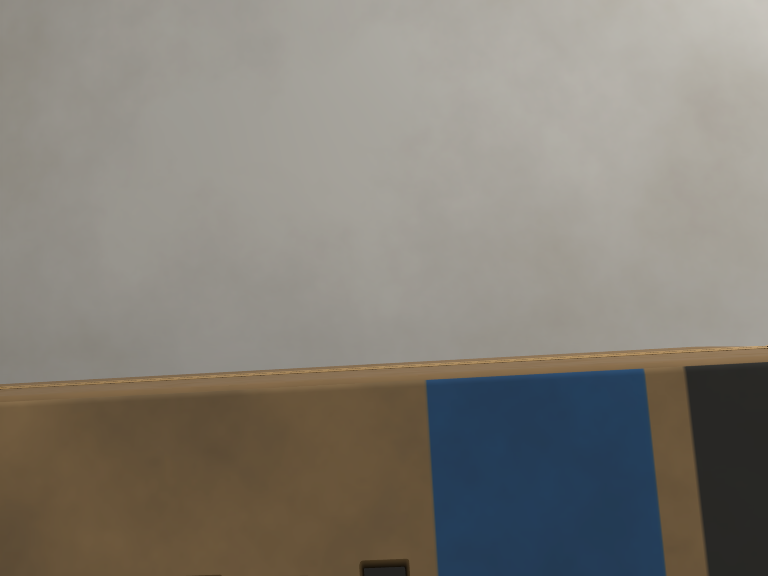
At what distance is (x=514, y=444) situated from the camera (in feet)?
0.731

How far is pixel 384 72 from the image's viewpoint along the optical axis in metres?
0.700

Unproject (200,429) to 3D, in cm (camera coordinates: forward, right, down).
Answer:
(23.0, -7.7, 5.9)

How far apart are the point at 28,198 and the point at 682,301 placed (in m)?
0.820

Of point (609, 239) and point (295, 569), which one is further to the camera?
point (609, 239)

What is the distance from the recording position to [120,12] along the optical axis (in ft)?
2.383

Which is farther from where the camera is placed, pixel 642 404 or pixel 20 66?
pixel 20 66

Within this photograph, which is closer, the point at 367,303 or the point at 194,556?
the point at 194,556

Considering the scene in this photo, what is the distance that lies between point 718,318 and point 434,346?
1.098 feet

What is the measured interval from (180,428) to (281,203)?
488 millimetres

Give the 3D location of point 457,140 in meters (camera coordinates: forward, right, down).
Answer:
(0.686, 0.092, -0.184)

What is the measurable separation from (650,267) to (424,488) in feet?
1.770

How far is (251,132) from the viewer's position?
2.296ft

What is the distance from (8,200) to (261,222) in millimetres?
331

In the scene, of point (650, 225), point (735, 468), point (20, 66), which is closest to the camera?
point (735, 468)

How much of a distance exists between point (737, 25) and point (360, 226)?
53.1cm

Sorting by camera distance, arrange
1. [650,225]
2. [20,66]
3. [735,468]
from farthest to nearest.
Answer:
1. [20,66]
2. [650,225]
3. [735,468]

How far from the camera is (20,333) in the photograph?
686 millimetres

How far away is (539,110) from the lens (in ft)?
2.246

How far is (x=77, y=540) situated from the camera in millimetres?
227

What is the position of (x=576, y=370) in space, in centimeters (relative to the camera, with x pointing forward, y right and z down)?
(22.6, 7.9, 3.4)

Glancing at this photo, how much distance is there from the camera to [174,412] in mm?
231

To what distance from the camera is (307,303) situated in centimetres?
67.3
